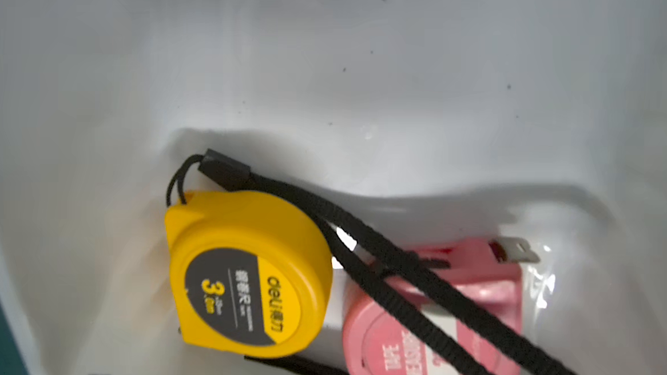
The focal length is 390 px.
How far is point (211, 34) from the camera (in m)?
0.119
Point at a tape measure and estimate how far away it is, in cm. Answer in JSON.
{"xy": [252, 275], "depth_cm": 11.8}
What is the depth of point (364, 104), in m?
0.120
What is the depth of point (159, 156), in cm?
13.4
